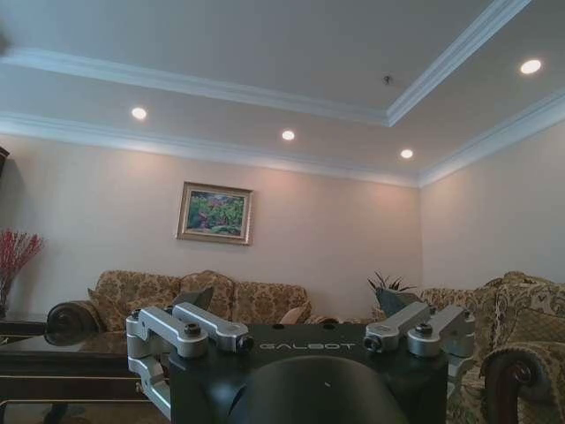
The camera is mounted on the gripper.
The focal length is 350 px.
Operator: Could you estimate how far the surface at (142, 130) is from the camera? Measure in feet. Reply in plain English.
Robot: The surface at (142, 130) is at a depth of 13.0ft.
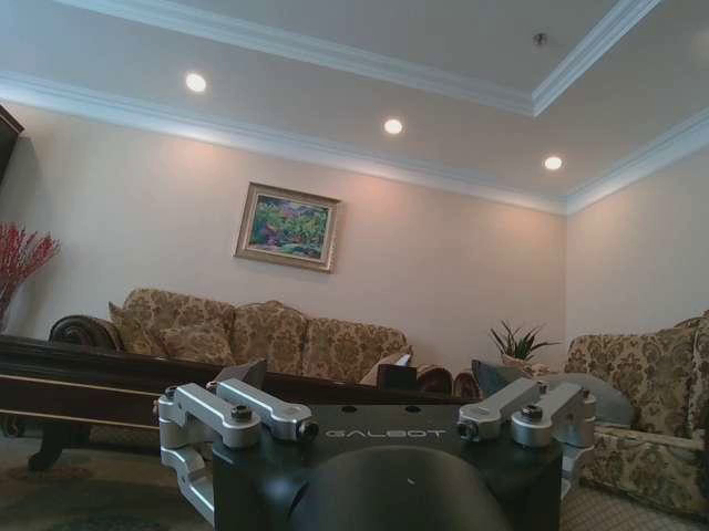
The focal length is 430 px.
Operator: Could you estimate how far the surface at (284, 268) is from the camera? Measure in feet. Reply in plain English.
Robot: The surface at (284, 268) is at a depth of 12.0ft.
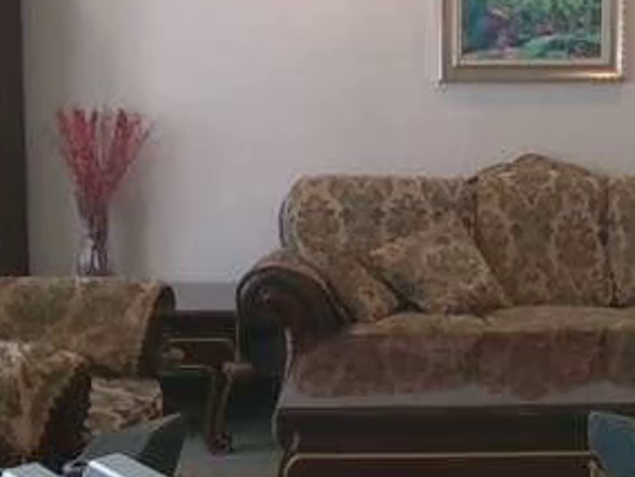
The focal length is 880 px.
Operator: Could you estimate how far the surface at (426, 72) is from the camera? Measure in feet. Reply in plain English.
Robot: The surface at (426, 72) is at a depth of 12.7ft.
